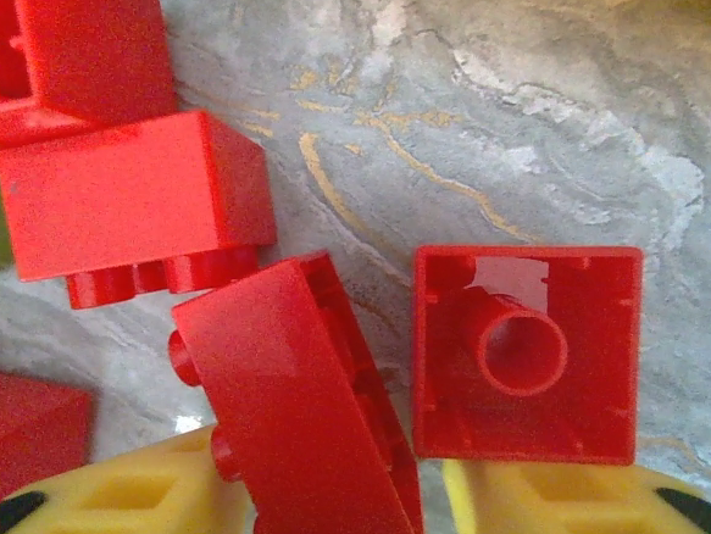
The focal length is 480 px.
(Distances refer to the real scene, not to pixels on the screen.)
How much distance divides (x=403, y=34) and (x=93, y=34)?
2.12 inches

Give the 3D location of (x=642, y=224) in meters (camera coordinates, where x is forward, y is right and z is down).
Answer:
(0.090, 0.054, -0.008)

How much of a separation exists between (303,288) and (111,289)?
0.03 metres

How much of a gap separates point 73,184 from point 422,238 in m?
0.06

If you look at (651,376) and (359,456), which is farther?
(651,376)

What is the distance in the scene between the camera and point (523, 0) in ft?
0.29

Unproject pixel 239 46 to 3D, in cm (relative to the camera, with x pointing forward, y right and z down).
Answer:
(9.3, -2.3, -4.4)

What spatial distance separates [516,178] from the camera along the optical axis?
3.57 inches

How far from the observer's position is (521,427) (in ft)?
0.24

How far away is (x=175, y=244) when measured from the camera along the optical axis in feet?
0.21

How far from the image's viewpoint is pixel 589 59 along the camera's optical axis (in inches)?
3.47

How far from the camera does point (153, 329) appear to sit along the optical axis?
3.86 inches

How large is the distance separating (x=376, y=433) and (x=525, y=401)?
0.095ft

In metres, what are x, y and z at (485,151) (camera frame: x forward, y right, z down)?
(0.091, 0.025, -0.022)

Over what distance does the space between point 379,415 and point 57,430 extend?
62 millimetres

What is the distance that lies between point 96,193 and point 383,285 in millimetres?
53

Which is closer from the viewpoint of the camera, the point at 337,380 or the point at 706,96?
the point at 337,380

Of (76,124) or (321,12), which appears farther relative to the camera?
(321,12)

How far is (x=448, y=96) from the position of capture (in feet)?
0.30

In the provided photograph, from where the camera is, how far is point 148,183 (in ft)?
0.21

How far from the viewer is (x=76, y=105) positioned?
58mm
